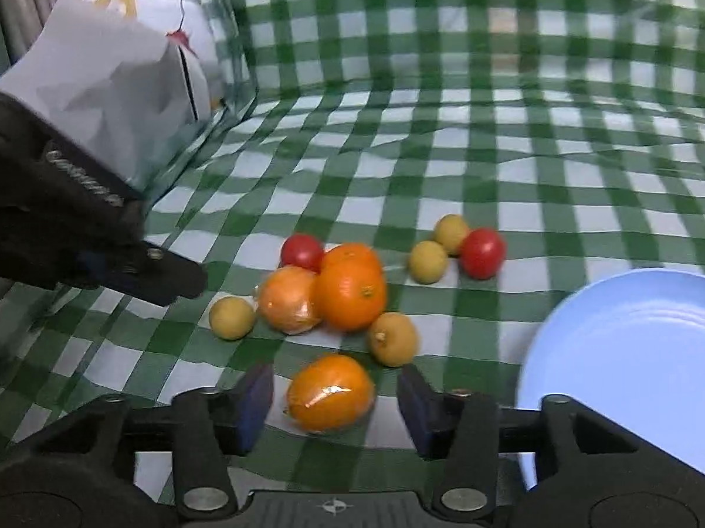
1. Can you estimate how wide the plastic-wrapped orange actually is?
Roughly 41mm.
